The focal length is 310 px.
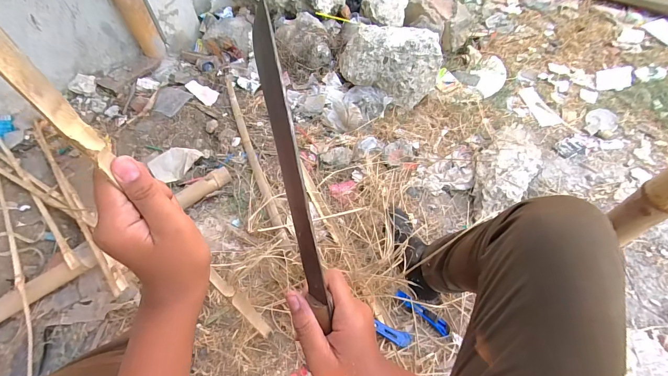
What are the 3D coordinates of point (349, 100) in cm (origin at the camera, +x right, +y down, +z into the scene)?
(5.5, -30.1, 108.0)

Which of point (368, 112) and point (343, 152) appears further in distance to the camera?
point (368, 112)

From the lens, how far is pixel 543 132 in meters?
1.051

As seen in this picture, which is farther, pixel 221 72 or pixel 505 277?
pixel 221 72

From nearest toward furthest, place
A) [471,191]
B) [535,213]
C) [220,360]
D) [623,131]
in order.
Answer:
[535,213]
[220,360]
[471,191]
[623,131]

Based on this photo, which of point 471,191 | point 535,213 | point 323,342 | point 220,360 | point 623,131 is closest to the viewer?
point 323,342

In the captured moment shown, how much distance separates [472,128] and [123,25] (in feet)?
4.297

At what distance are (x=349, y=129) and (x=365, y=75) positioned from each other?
0.194 metres

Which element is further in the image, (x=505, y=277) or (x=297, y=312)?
(x=505, y=277)

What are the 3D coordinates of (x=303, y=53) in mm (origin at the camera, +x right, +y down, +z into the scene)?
(-111, -496, 1156)

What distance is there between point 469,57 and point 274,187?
34.89 inches

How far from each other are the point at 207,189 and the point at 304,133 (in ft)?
1.187

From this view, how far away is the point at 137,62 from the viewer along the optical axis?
123.7cm

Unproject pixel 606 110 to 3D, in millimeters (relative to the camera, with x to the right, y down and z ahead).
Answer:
(903, -256, 1038)

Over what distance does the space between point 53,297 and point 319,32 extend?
3.692 feet

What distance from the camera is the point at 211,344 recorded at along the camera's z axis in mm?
698

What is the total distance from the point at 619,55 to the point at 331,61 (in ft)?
3.590

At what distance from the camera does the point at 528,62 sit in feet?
3.972

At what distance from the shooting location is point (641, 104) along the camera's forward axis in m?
1.036

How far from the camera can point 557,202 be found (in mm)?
351

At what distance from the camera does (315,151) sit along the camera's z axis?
1003 millimetres

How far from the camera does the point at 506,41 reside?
127.9 cm

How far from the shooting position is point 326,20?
1233 mm
